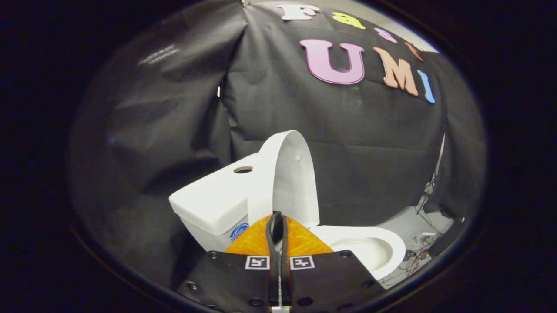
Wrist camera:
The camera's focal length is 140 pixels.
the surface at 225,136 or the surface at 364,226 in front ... The surface at 225,136
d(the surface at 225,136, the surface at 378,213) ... 39 inches
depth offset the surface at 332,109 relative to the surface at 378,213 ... -7 inches
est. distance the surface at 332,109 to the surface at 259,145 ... 14 inches
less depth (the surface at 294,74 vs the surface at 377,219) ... The surface at 294,74
